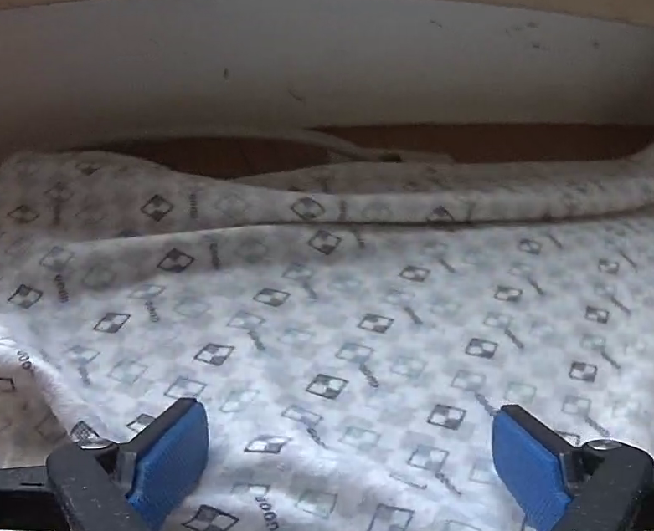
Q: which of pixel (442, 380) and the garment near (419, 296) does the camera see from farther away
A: garment near (419, 296)
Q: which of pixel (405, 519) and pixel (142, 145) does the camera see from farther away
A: pixel (142, 145)
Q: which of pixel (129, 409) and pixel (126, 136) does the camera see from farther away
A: pixel (126, 136)
